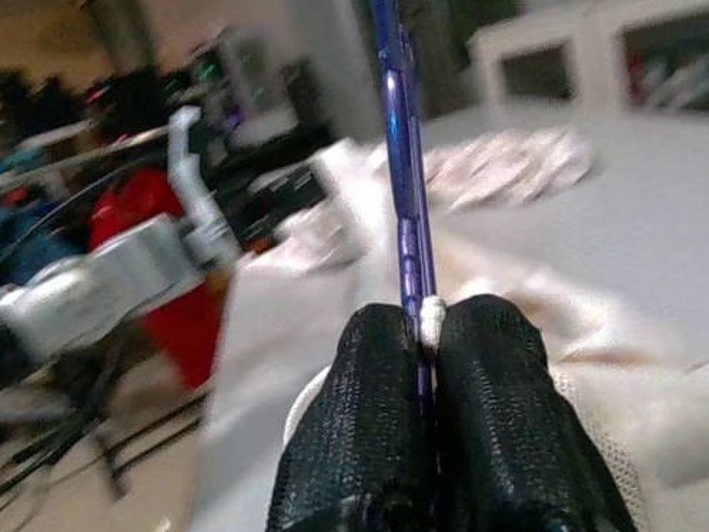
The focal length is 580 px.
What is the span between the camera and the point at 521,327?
3.24 inches

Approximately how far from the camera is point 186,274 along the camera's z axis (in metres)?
0.422

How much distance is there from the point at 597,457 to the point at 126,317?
1.330 feet

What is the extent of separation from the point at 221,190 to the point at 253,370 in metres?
0.194

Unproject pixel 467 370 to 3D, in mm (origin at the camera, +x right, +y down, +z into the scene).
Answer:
(15, 13, 73)

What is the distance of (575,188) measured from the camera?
72.5cm

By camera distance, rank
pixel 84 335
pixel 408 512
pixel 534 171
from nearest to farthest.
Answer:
pixel 408 512 → pixel 84 335 → pixel 534 171

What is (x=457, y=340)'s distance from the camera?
81mm

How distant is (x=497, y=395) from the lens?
67 mm

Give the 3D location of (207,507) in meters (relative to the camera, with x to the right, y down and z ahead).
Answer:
(-0.096, 0.158, 0.380)

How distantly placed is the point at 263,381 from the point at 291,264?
0.887 ft

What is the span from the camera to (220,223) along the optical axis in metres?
0.408

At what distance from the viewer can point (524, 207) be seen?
724mm

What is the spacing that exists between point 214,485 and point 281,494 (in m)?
0.370

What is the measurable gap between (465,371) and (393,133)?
5.6cm

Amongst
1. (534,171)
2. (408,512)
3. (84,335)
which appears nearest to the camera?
(408,512)

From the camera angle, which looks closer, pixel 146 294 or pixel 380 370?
pixel 380 370

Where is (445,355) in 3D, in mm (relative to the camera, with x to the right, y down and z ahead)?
(13, 13, 80)

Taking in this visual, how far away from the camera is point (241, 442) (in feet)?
1.420

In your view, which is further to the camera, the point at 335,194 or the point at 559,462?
the point at 335,194

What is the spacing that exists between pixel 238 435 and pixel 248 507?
8.2cm

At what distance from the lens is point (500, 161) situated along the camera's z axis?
0.783 m

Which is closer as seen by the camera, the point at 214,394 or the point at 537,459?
the point at 537,459
